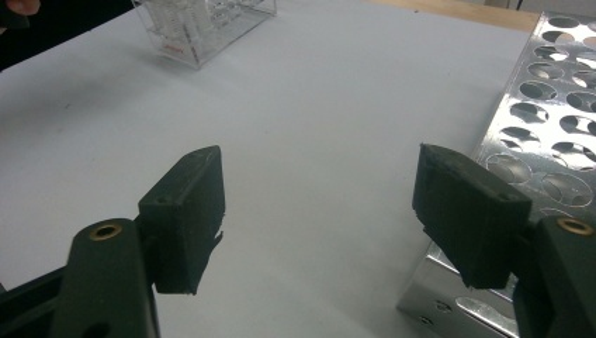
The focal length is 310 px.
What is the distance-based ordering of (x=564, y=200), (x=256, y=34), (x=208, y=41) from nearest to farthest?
(x=564, y=200)
(x=208, y=41)
(x=256, y=34)

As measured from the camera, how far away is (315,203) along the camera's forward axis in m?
0.23

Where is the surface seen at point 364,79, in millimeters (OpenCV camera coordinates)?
(70, -93, 319)

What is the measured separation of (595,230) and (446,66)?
0.981 ft

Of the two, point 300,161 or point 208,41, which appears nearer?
point 300,161

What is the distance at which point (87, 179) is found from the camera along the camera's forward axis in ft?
0.86

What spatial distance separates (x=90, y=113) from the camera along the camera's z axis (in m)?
0.32

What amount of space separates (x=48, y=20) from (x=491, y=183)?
65.7 centimetres

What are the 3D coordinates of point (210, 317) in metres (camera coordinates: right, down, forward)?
(-0.053, 0.090, 0.184)

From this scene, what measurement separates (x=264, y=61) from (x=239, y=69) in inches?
1.24

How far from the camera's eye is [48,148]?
29.2 cm

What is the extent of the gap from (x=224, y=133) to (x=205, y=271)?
0.430ft

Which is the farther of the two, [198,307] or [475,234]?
[198,307]

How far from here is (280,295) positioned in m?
0.19

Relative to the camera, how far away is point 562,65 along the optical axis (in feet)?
0.63

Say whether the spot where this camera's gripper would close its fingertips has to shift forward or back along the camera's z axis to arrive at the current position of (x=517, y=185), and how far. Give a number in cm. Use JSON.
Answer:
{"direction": "forward", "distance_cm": 2.7}

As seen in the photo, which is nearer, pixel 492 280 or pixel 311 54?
pixel 492 280

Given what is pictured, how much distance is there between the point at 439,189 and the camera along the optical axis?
89 mm

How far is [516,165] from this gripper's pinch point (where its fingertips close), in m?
0.10

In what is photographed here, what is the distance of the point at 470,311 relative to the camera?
13.3 centimetres

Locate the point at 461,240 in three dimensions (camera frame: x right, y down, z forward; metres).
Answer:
(0.043, 0.019, 0.079)

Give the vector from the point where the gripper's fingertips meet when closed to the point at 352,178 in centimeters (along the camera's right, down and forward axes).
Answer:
(3.4, 0.1, 12.9)

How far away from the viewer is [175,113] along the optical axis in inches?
12.18

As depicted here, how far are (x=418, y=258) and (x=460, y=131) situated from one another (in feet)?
0.42

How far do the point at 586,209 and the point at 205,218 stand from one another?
0.507 feet

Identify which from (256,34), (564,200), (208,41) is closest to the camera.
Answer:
(564,200)

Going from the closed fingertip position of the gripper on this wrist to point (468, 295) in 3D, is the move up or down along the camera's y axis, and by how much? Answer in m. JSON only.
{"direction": "down", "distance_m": 0.045}
